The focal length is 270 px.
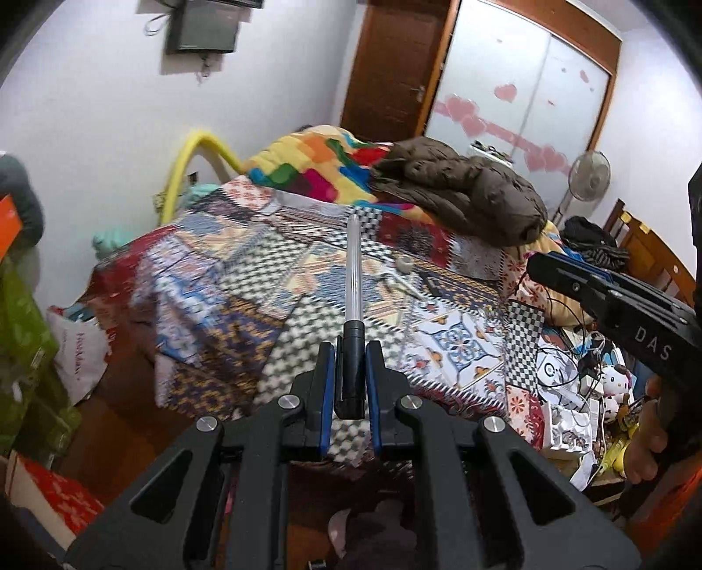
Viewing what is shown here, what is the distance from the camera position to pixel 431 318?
0.49 m

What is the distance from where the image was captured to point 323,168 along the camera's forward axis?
81.9 centimetres

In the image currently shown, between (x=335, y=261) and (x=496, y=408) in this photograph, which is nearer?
(x=496, y=408)

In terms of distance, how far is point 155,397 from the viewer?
0.63 metres

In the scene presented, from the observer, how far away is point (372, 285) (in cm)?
52.4

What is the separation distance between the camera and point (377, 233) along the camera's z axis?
2.354ft

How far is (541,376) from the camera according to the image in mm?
517

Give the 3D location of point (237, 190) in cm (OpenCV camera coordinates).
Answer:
(-35.6, -28.6, 75.4)

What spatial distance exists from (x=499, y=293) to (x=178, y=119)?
1471 mm

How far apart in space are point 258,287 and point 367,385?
1.355ft

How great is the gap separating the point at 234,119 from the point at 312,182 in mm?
990

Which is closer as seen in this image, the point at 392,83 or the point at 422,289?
the point at 422,289

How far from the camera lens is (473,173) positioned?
61.5 centimetres

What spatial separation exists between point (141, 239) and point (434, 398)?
0.62m

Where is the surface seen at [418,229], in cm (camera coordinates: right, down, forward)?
(17.7, -14.2, 69.3)

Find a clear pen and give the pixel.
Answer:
(353, 272)

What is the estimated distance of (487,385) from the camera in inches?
15.42

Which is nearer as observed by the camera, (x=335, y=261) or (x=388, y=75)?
(x=335, y=261)
